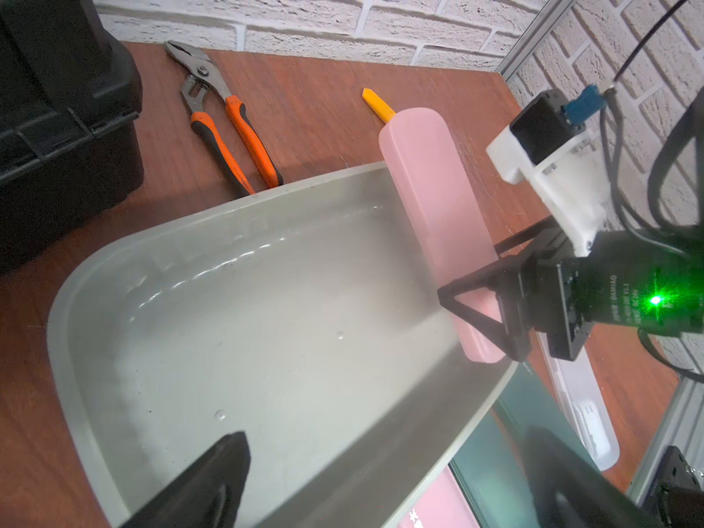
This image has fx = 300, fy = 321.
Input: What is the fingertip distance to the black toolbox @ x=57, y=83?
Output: 231 mm away.
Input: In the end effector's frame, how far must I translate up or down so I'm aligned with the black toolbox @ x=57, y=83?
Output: The gripper should go 101 mm up.
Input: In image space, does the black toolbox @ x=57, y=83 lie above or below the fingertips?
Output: The black toolbox @ x=57, y=83 appears above the fingertips in the picture.
